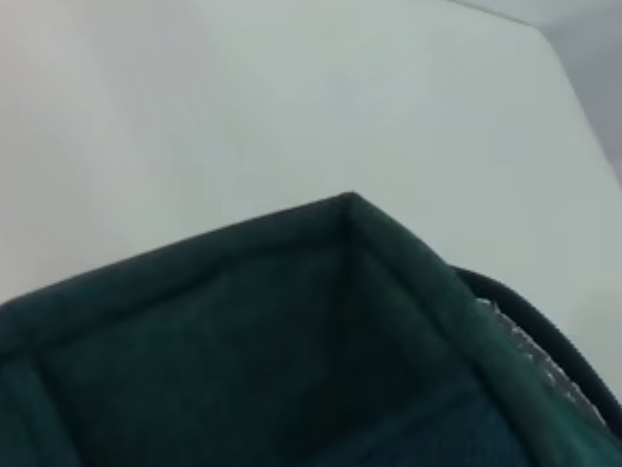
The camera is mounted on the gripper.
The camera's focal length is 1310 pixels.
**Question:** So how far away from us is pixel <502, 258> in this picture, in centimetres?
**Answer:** It's about 72.2 centimetres away.

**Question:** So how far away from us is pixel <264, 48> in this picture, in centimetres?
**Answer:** It's about 61.4 centimetres away.

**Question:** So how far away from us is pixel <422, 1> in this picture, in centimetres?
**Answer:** It's about 78.7 centimetres away.

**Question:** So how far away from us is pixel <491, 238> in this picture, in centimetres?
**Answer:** It's about 72.0 centimetres away.

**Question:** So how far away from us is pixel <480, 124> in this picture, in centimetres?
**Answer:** It's about 77.9 centimetres away.

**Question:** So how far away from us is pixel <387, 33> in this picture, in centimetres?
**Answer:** It's about 73.1 centimetres away.

